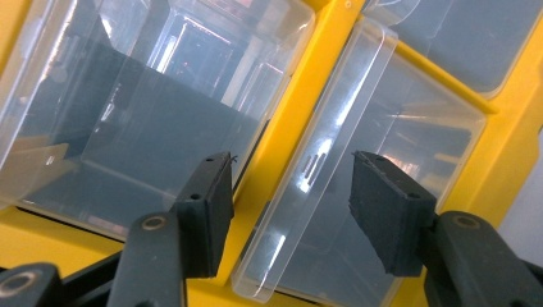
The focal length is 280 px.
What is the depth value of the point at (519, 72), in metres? Approximately 0.127 m.
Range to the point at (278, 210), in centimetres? About 11.1 cm from the camera.
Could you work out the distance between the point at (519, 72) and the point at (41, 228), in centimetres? Roughly 20.4 cm in a straight line.
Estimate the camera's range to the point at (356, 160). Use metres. Roughly 0.095 m.
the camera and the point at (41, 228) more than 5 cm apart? Yes.
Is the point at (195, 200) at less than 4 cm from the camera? No.
